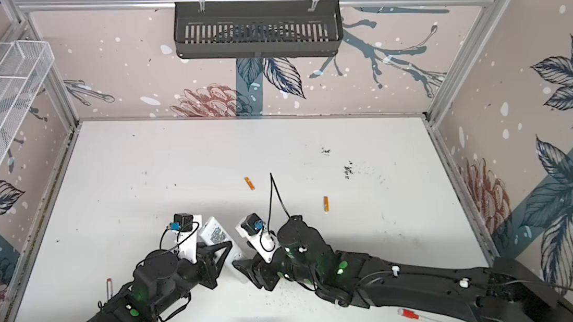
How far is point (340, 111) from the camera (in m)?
1.288
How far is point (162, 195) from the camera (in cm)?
106.6
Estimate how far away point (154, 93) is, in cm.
123.4
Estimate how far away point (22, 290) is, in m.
0.901
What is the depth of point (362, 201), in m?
1.042
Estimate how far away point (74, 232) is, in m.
0.995
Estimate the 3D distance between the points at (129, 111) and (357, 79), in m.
0.753
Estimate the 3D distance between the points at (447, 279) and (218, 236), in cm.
41.8
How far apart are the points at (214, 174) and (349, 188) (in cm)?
38.6
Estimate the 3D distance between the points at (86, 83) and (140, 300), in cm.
80.4
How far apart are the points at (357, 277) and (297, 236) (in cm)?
11.1
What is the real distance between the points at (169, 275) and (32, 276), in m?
0.503
